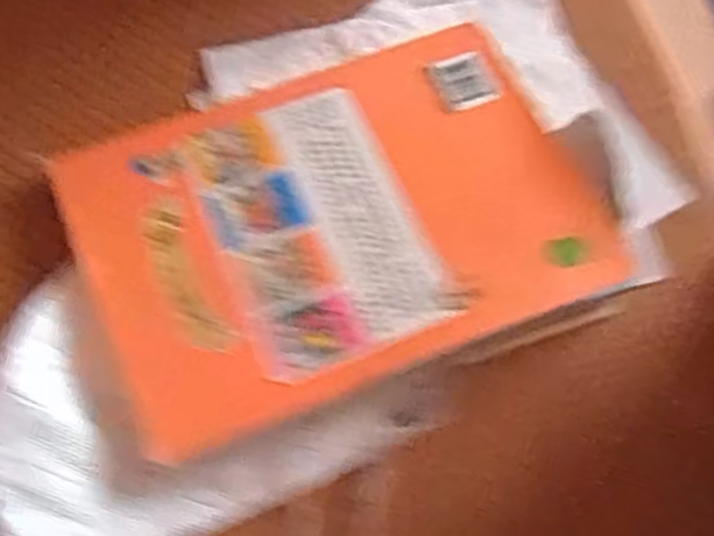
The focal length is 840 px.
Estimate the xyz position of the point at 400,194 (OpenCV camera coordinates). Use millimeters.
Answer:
(17, -32, 373)

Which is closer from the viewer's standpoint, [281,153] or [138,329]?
[138,329]

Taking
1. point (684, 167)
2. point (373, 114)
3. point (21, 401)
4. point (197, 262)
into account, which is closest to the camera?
point (21, 401)

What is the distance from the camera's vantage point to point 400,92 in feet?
1.291

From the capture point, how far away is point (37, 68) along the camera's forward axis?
0.389m

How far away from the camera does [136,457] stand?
0.311 m

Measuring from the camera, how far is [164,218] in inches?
13.92

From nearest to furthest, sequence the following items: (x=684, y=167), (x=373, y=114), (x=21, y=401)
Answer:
(x=21, y=401) → (x=373, y=114) → (x=684, y=167)

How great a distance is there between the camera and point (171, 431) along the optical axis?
31.7 centimetres

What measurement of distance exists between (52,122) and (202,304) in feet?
0.398

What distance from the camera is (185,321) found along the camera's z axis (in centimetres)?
33.6

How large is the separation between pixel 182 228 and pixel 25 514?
13.3 centimetres

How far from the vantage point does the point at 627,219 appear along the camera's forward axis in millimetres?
379

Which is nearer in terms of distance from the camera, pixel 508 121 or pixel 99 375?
pixel 99 375

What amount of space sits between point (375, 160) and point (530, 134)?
0.070m

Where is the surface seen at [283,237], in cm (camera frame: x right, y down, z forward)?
(-3.2, -1.3, 35.5)

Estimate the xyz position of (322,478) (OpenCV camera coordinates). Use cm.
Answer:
(-1.4, 8.3, 32.9)

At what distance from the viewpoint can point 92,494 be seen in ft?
0.987

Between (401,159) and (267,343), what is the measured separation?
10.5 cm

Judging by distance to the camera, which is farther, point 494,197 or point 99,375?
point 494,197

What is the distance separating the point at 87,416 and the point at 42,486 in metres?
0.032

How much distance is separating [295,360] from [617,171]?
0.165 metres

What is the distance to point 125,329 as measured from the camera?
332 mm
